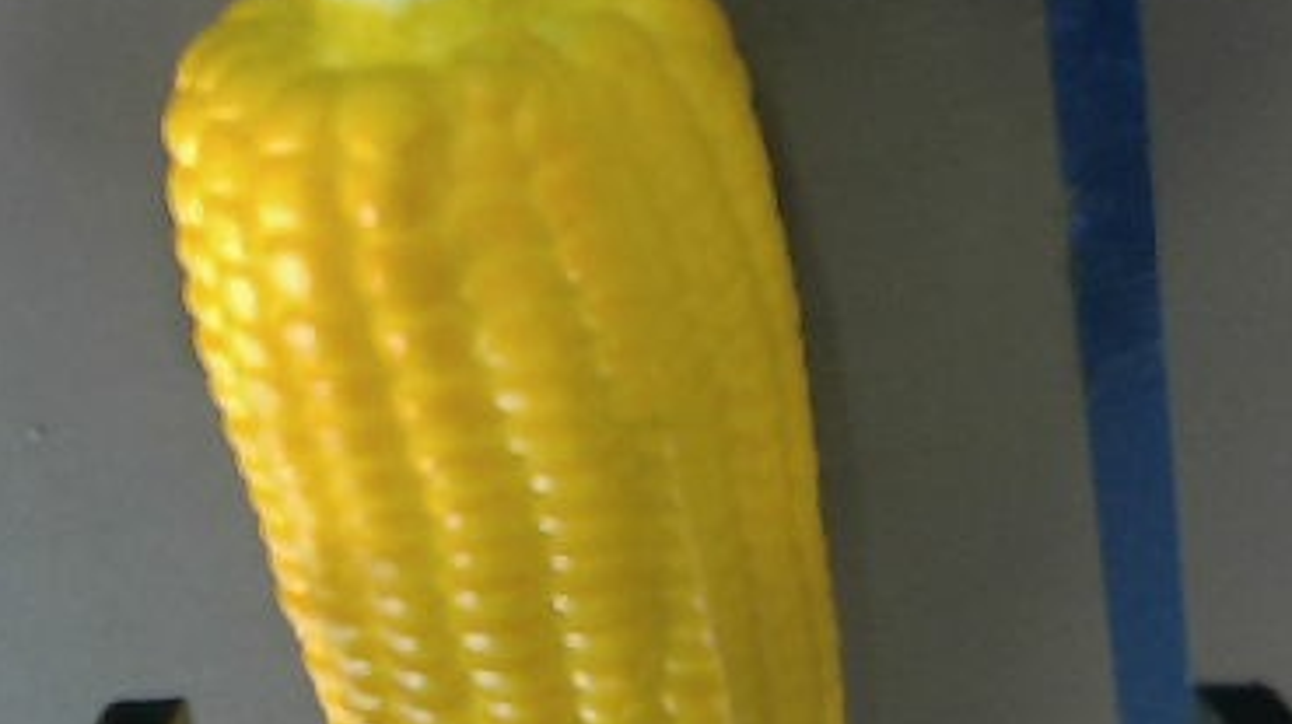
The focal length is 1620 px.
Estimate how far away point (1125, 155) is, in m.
0.174
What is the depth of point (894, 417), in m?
0.184
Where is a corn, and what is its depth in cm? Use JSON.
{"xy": [474, 180], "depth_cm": 11.9}
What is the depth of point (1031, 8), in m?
0.166
